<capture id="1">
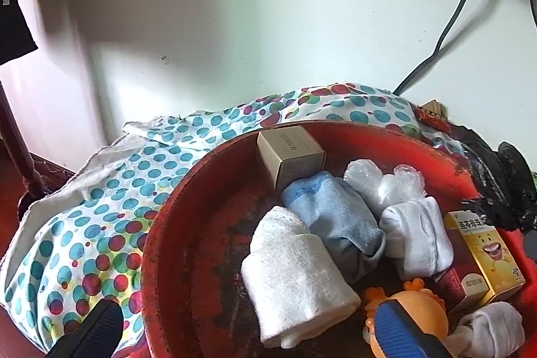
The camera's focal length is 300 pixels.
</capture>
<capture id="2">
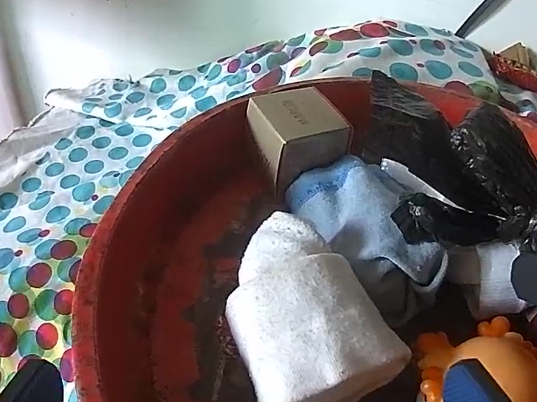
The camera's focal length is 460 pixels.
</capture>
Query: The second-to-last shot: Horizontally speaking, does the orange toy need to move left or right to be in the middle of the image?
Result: left
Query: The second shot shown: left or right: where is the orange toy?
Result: right
